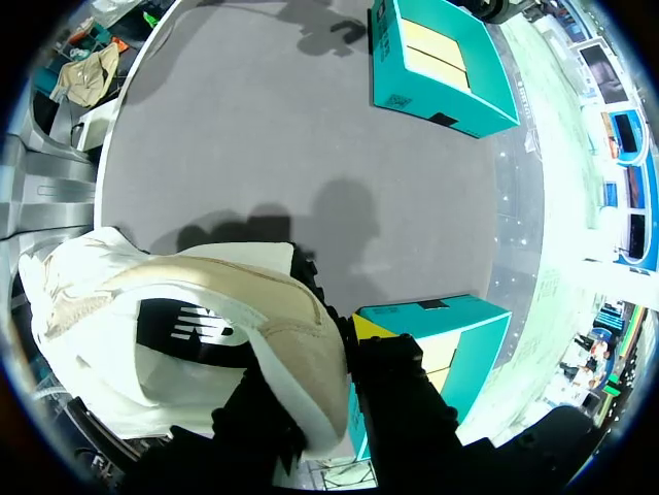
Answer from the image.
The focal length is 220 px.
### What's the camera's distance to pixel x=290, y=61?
33.4 cm

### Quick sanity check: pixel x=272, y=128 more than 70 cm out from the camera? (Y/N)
N

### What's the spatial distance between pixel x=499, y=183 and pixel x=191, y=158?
72.0 cm

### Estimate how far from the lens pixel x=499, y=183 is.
45.0 cm

